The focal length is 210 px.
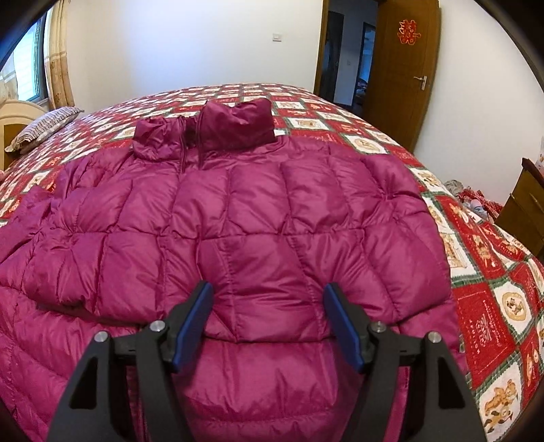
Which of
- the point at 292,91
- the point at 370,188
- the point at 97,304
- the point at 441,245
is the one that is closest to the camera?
the point at 97,304

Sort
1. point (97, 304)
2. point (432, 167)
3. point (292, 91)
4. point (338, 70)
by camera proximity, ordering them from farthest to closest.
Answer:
point (338, 70) > point (432, 167) > point (292, 91) > point (97, 304)

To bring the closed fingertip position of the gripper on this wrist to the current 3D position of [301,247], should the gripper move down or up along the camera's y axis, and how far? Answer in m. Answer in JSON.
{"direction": "up", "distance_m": 0.027}

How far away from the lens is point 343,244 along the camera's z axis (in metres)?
0.128

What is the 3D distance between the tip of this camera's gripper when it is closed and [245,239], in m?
0.035

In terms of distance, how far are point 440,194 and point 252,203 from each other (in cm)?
30.6

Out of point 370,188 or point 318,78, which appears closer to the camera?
point 370,188

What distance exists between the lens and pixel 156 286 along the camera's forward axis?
0.353ft

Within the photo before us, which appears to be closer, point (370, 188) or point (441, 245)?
point (441, 245)

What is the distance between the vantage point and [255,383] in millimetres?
80

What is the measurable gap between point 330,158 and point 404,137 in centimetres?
223.5

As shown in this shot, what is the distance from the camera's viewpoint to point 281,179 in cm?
17.2

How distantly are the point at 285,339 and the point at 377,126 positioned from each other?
273.8 cm

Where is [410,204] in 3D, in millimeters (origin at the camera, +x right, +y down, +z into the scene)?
(121, -23, 143)

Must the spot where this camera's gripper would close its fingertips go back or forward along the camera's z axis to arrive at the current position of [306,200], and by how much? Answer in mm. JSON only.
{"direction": "forward", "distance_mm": 23}

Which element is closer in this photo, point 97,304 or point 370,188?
point 97,304

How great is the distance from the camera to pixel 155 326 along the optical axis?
0.228 ft

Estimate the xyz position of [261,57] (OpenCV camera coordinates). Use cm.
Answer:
(-4.2, -171.8, 151.7)

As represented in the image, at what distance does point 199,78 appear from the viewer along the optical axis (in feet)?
5.137

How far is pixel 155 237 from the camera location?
0.422 feet

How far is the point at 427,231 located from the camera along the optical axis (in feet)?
0.405

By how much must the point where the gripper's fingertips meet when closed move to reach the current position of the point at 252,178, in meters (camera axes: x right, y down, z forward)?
(-0.012, -0.081, 0.039)

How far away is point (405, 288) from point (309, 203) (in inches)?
3.55

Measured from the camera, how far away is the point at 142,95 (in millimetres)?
1503

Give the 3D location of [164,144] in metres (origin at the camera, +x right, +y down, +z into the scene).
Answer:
(-0.134, -0.115, 0.234)

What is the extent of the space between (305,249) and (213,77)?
2.183m

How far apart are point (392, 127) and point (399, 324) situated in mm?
2506
